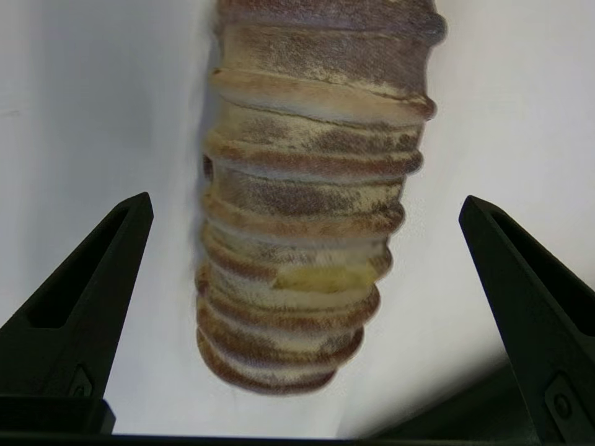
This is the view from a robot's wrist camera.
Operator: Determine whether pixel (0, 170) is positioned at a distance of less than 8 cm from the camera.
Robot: No
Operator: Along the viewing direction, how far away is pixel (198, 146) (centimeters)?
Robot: Roughly 18.1 cm.
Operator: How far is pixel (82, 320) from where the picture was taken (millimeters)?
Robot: That's 78 mm.
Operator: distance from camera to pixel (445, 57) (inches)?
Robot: Maybe 7.7 in.
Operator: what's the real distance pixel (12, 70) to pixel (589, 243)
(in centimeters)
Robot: Looks like 32.2 cm.
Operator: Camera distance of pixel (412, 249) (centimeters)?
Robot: I'd estimate 22.9 cm.
